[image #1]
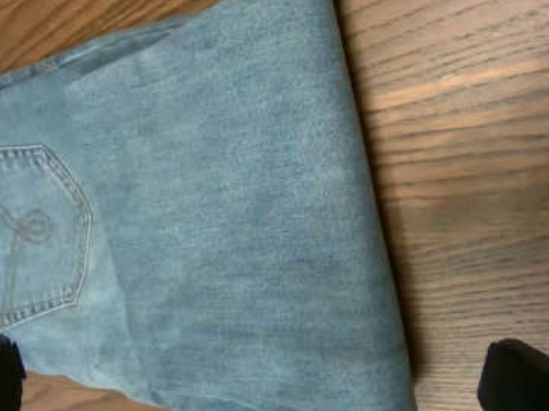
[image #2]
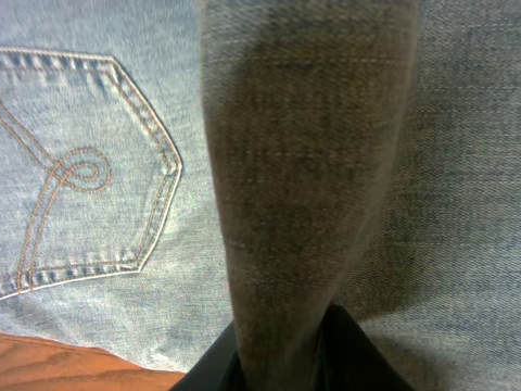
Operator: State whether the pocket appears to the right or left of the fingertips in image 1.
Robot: Left
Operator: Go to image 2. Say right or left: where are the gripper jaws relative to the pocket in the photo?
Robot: Right
